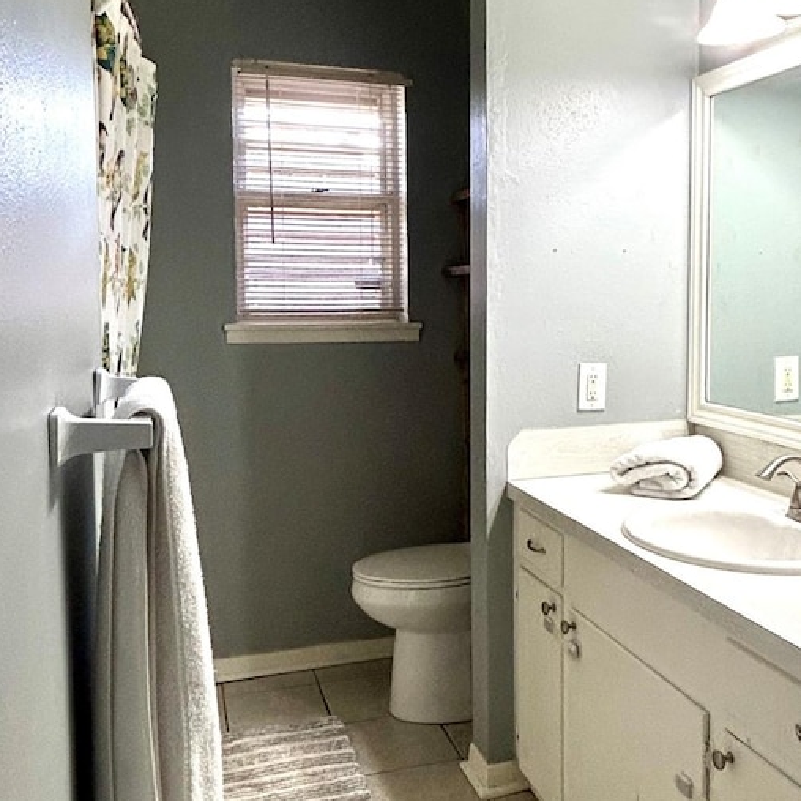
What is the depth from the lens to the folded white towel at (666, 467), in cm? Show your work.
Opposite edges: (612, 480), (723, 461)
Physical size parallel to the image plane ≈ 27.0 cm
Size in pixels = √((723 − 612)² + (480 − 461)²) = 113 px
Focal length ≈ 840 px
Distance = focal length × physical size / size in pixels = 840 × 27.0 / 113 = 200.7 cm
